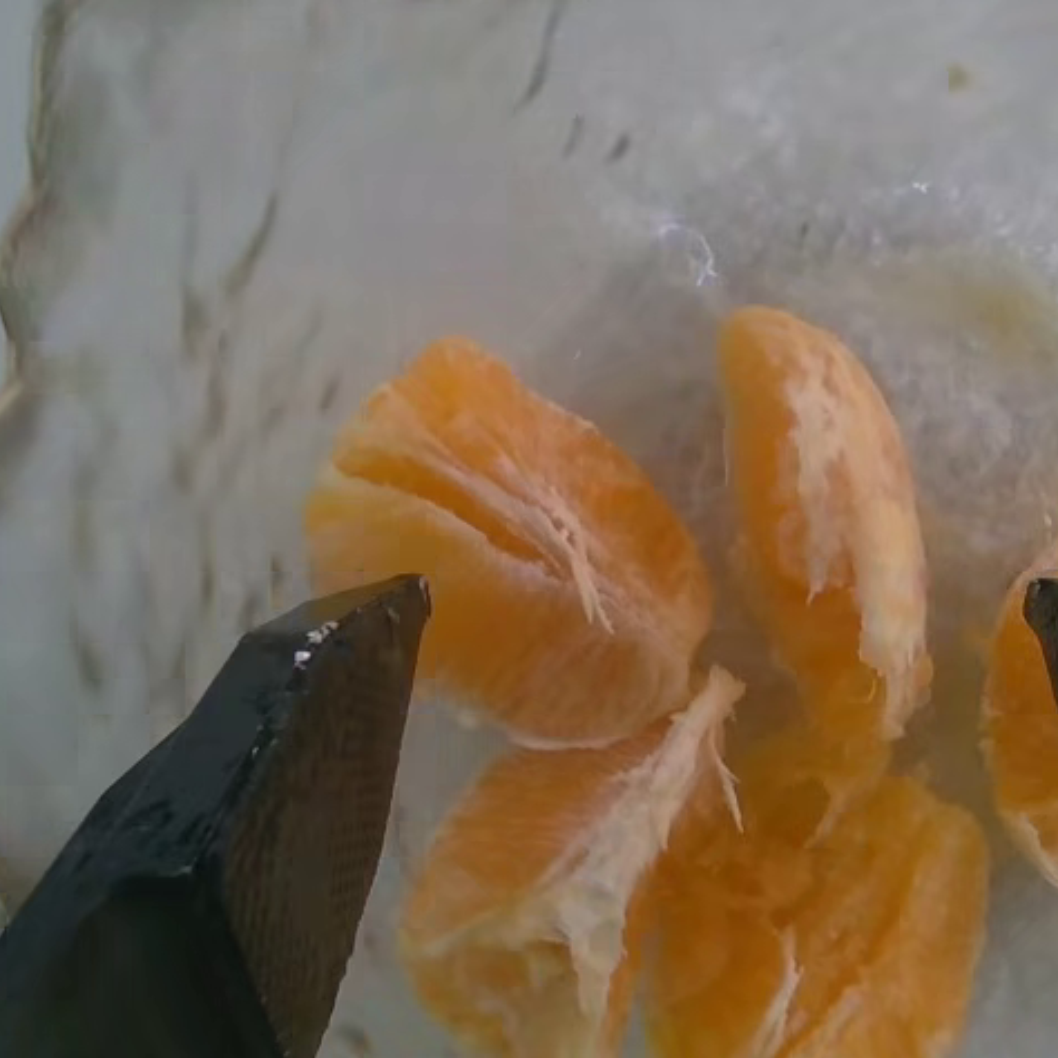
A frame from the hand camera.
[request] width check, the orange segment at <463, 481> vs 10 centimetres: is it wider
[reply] No
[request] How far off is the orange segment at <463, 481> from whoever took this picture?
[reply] Its depth is about 10.1 centimetres.
